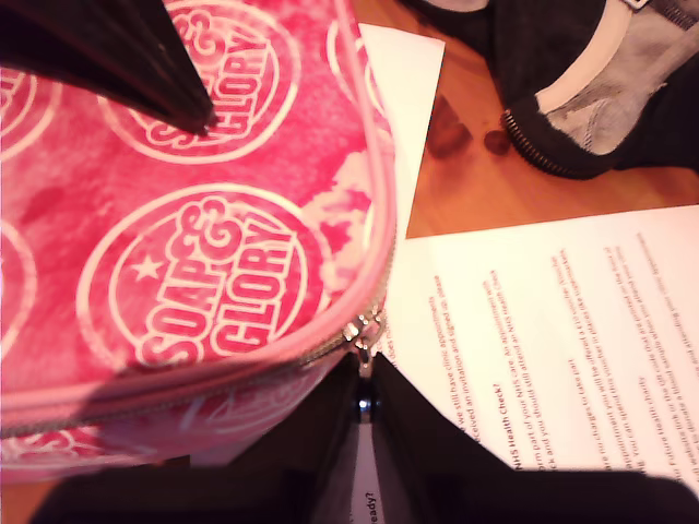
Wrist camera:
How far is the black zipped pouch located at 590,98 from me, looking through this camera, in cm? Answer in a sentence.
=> I'd estimate 25.2 centimetres.
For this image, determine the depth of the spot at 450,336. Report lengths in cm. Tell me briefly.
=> 20.5 centimetres.
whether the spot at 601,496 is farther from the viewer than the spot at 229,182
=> no
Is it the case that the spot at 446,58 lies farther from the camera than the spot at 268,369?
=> yes
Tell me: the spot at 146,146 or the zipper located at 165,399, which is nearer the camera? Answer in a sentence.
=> I'd say the zipper located at 165,399.
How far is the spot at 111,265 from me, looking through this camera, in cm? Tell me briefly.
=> Looks like 11.4 centimetres.
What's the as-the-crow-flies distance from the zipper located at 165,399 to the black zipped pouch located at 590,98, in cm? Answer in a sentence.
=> They're about 24.4 centimetres apart.
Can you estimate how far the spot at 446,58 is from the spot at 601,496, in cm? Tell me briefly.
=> Looks like 26.0 centimetres.
